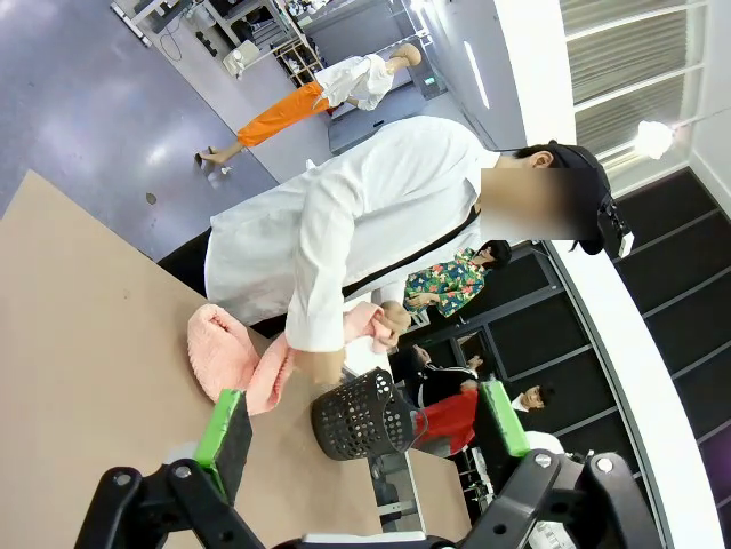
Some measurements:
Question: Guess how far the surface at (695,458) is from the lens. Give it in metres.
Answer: 2.932 metres.

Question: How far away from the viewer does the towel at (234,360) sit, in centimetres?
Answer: 72.4 centimetres.

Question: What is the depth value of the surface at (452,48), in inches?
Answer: 183.8 inches.

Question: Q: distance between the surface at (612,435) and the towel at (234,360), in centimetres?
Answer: 429.6 centimetres.

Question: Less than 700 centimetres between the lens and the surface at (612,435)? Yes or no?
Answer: Yes.

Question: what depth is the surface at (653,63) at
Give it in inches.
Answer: 128.0 inches.

